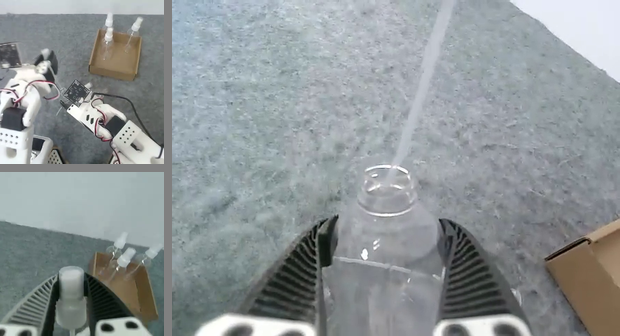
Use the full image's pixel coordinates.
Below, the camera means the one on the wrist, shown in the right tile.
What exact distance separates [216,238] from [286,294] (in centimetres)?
16.2

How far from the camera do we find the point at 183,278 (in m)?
0.20

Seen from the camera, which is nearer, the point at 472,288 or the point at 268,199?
the point at 472,288

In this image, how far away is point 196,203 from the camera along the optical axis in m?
0.23

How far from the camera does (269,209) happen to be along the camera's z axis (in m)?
0.23

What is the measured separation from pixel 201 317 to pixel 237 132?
0.14m

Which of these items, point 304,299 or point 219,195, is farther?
point 219,195

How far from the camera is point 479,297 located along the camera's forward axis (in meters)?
0.09

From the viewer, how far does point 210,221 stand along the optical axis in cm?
22.2

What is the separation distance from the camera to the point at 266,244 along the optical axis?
21.9 cm

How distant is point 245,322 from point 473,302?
0.06 metres

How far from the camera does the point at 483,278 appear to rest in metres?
0.09

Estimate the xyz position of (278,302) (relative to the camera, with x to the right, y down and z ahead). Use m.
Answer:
(-0.032, 0.035, 0.083)

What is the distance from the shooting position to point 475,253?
0.10 m

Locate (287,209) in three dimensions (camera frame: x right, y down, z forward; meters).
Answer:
(-0.084, 0.030, 0.234)

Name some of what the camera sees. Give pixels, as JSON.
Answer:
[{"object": "clear bottle", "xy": [385, 192]}]

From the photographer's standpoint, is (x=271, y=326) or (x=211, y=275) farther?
(x=211, y=275)

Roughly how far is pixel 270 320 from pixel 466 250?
0.201 ft
